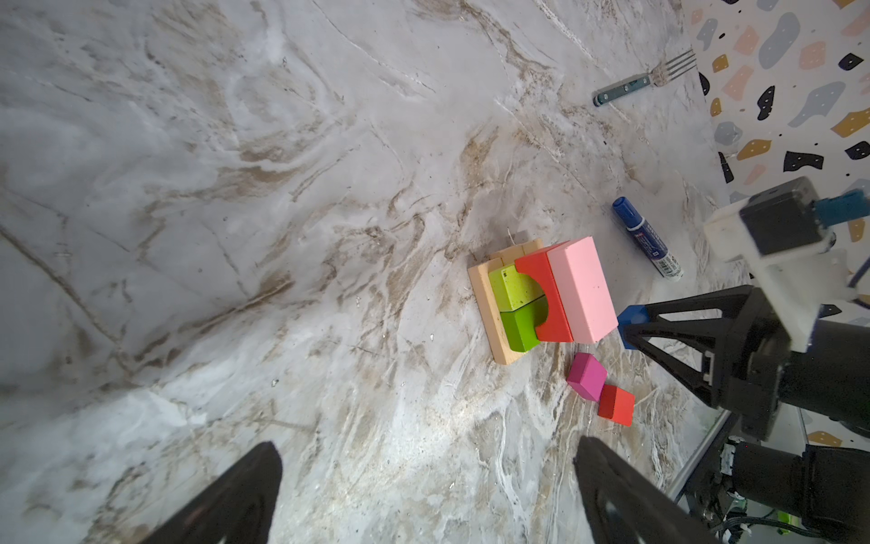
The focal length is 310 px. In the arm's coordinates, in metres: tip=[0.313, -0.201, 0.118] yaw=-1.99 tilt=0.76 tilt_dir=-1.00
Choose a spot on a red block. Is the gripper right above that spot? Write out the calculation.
Red block: at (617, 401)
Where the gripper would land: (345, 398)
Gap right in the image ≈ 0.255 m
Gap up in the image ≈ -0.021 m
Image right, in the arm's axes = (cos(yaw), sin(yaw)) = (cos(-1.99), sin(-1.99)) = (-0.407, -0.913)
Image up, in the arm's axes = (-sin(yaw), cos(yaw)) = (0.913, -0.407)
Move = gap right × image right + gap up × image up = 0.255 × (-0.407, -0.913) + (-0.021) × (0.913, -0.407) = (-0.123, -0.224) m
Goal = tip + move = (0.313, -0.201) + (-0.123, -0.224) = (0.190, -0.425) m
Distance to move = √((-0.123)² + (-0.224)²) = 0.256 m
Lined up (within 0.02 m)? 0.256 ≥ 0.02, so no
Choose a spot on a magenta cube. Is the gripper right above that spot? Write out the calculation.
Magenta cube: at (587, 376)
Where the gripper would land: (345, 398)
Gap right in the image ≈ 0.211 m
Gap up in the image ≈ 0.002 m
Image right, in the arm's axes = (cos(yaw), sin(yaw)) = (cos(-1.99), sin(-1.99)) = (-0.407, -0.913)
Image up, in the arm's axes = (-sin(yaw), cos(yaw)) = (0.913, -0.407)
Move = gap right × image right + gap up × image up = 0.211 × (-0.407, -0.913) + 0.002 × (0.913, -0.407) = (-0.084, -0.193) m
Goal = tip + move = (0.313, -0.201) + (-0.084, -0.193) = (0.229, -0.394) m
Distance to move = √((-0.084)² + (-0.193)²) = 0.210 m
Lined up (within 0.02 m)? 0.210 ≥ 0.02, so no
